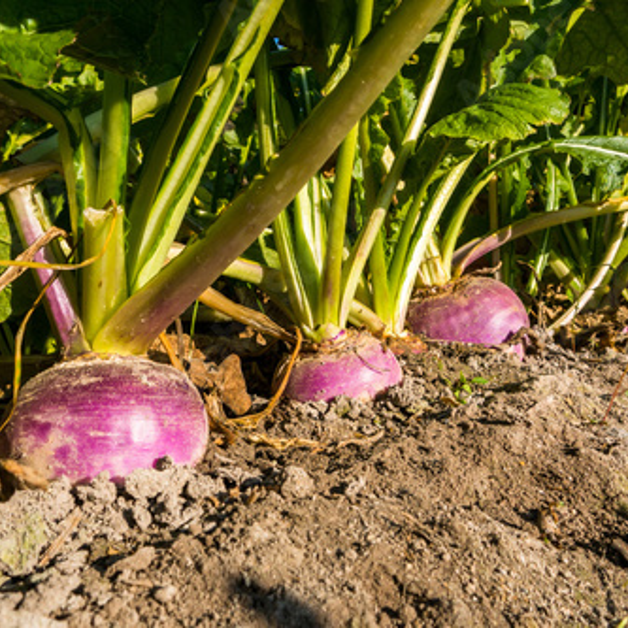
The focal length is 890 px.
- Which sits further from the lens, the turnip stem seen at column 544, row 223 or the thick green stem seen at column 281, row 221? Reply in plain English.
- Given the thick green stem seen at column 281, row 221 and the turnip stem seen at column 544, row 223, the farther one from the lens is the turnip stem.
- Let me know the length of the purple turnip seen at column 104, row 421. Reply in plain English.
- Based on the photo, the length of the purple turnip seen at column 104, row 421 is estimated at 3.6 inches.
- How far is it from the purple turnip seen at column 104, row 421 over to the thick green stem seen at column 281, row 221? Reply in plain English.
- distance from the purple turnip seen at column 104, row 421 to the thick green stem seen at column 281, row 221 is roughly 7.2 inches
